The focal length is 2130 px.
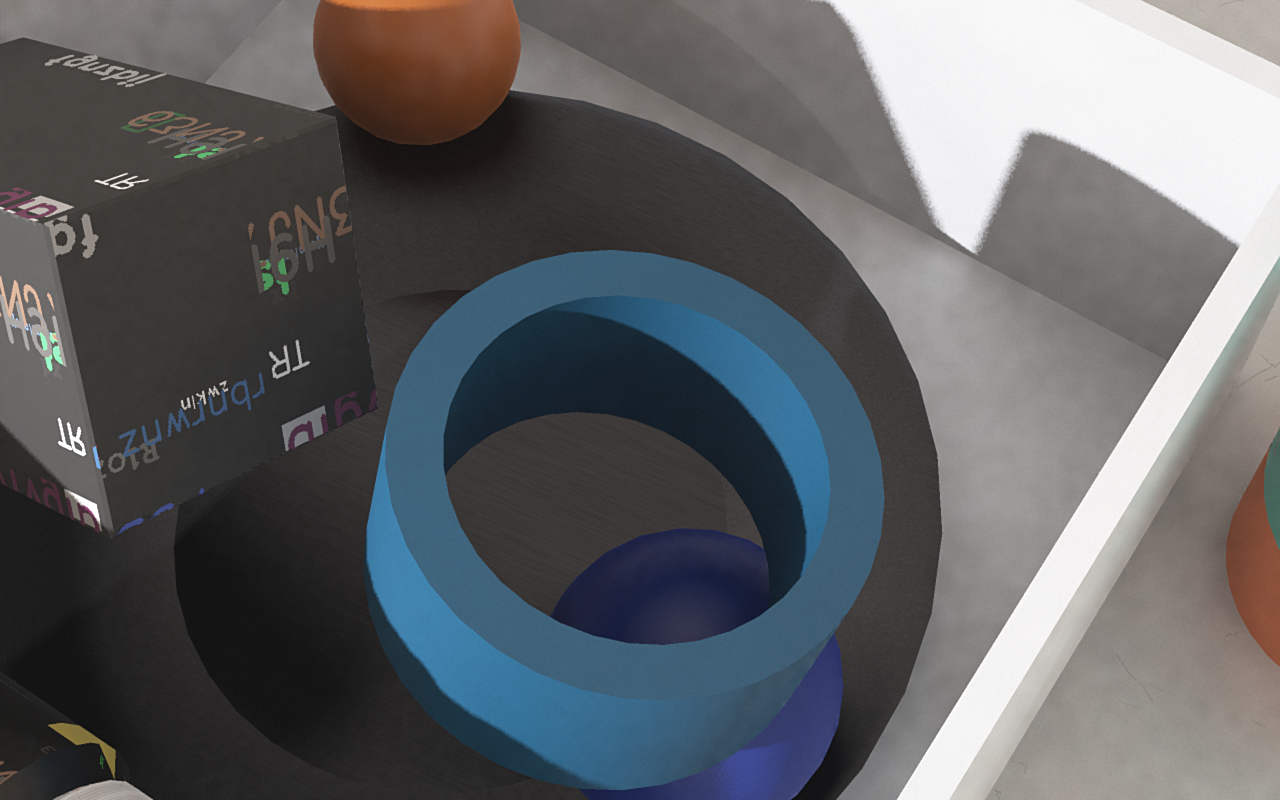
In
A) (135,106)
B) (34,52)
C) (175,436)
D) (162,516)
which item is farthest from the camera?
(162,516)

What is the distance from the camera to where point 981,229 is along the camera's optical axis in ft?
1.868

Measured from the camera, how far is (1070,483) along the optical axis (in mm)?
550

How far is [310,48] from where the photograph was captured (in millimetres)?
620

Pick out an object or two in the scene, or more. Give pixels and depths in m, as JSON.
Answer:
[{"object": "box", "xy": [165, 285], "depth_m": 0.412}]

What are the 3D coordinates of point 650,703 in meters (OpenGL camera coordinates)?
(0.002, -0.055, -0.387)

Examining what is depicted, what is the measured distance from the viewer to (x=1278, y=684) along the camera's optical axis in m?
0.526

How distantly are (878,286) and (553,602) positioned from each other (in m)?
0.128

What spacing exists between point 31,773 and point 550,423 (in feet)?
0.703

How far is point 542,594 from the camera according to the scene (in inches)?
20.98

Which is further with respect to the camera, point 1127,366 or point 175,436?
point 1127,366

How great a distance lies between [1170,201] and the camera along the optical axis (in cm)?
51.3

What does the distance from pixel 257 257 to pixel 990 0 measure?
0.184 meters

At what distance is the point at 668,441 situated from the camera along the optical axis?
1.814 feet

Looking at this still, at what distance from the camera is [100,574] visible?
1.741 feet

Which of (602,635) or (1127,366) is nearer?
(602,635)

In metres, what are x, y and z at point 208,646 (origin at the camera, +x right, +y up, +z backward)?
(-0.107, -0.061, -0.527)

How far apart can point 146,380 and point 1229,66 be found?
9.54 inches
